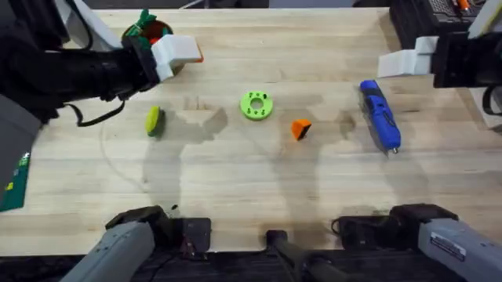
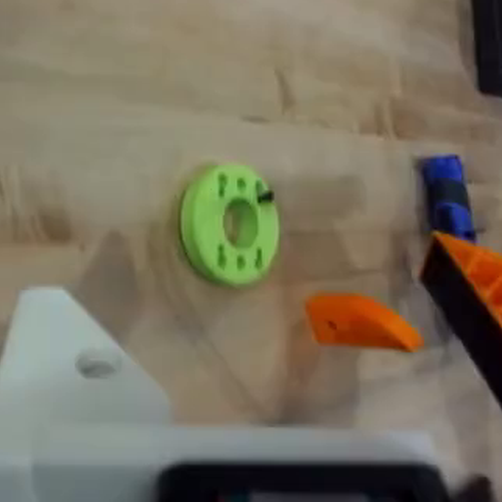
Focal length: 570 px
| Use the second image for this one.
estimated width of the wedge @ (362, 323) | 41 mm |
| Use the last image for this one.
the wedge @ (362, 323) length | 86 mm |
